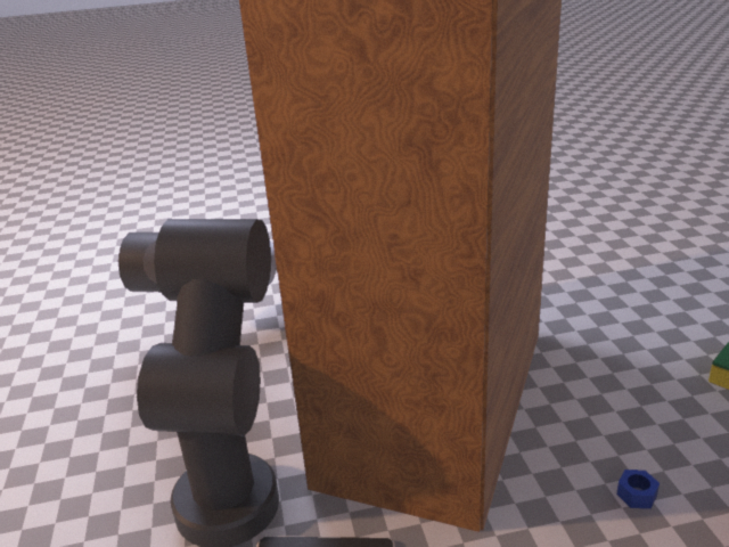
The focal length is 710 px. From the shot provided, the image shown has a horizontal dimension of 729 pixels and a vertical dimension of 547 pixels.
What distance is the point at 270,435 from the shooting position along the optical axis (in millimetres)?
925

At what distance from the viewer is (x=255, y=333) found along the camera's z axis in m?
1.139

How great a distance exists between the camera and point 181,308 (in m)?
0.731

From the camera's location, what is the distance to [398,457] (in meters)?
0.759

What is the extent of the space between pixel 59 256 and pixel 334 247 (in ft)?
3.168

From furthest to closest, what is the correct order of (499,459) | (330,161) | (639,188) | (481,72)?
1. (639,188)
2. (499,459)
3. (330,161)
4. (481,72)

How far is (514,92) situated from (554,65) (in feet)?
0.906

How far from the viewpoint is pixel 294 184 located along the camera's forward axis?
0.639 metres

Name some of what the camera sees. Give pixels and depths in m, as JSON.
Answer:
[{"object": "nut", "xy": [639, 482], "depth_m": 0.806}]

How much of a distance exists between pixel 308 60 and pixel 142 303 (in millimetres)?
782

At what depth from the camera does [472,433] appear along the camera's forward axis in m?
0.706

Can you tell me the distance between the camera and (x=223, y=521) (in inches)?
29.94

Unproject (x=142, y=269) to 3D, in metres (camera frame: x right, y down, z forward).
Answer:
(-0.317, -0.006, 1.015)

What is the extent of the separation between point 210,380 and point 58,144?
1.652 meters

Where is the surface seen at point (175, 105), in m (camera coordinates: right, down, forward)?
(-0.631, -0.562, 2.376)

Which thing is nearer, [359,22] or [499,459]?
[359,22]

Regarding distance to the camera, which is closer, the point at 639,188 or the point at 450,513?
the point at 450,513

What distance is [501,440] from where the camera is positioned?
2.705ft
